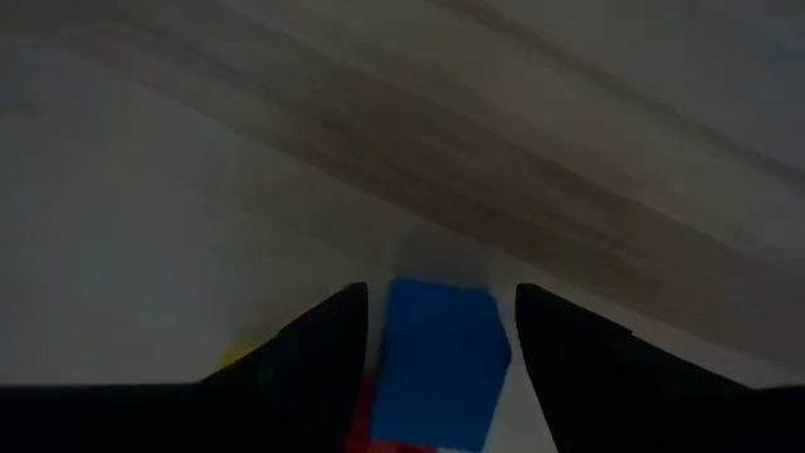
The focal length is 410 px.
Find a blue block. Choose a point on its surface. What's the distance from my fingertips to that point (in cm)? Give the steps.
Where the fingertips would meet: pixel (446, 298), depth ~ 10.9 cm
Blue block: pixel (433, 365), depth ~ 9.3 cm
Forward = object depth - fingertip depth = 9.3 - 10.9 = -1.6 cm
Right of the fingertips ~ -0.5 cm
Down from the fingertips ~ 1.3 cm
Total distance = sqrt(forward**2 + right**2 + down**2) = sqrt((-1.6)**2 + (-0.5)**2 + 1.3**2) = 2.1 cm
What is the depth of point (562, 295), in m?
0.12
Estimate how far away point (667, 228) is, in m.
0.11
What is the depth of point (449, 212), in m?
0.11
